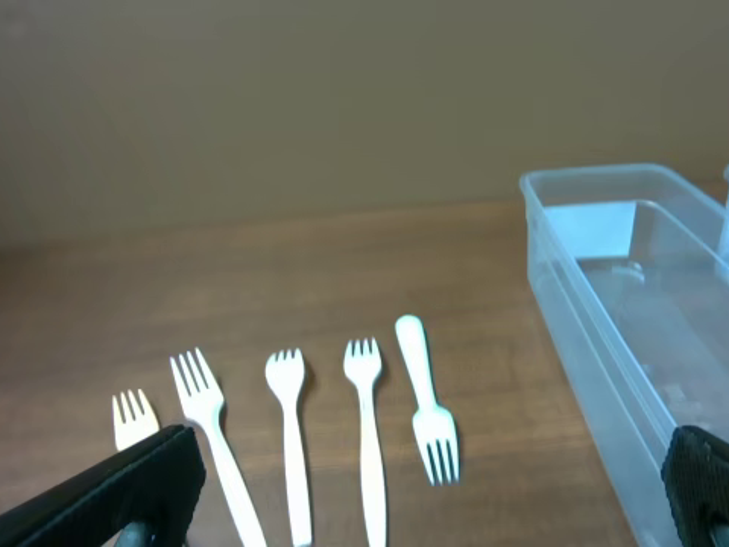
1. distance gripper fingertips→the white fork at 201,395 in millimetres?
316 mm
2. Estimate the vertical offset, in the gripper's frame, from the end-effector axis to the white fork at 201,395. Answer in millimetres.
down: 163 mm
